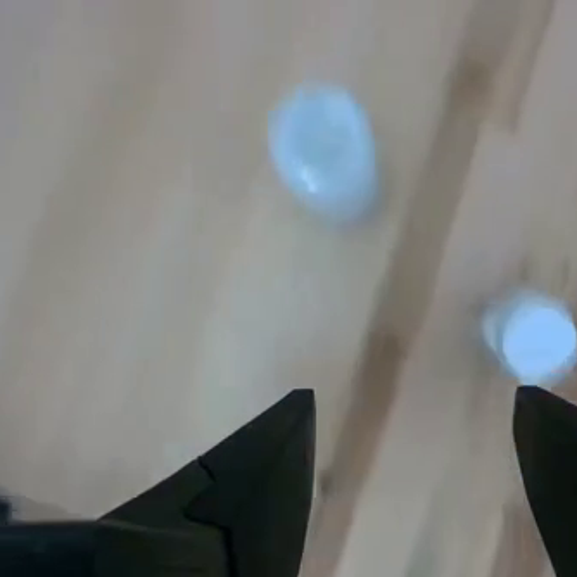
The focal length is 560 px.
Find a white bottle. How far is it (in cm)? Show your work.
Pixel: (527, 329)
Edge pixels: (503, 366), (564, 305)
Span in the image = √((564 − 503)² + (366 − 305)²) = 86 px
True span ≈ 4.4 cm
Distance = focal length × true span / span in the image = 560 × 4.4 / 86 = 28.7 cm
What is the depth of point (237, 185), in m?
0.225
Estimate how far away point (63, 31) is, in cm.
22.6
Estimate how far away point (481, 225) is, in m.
0.367
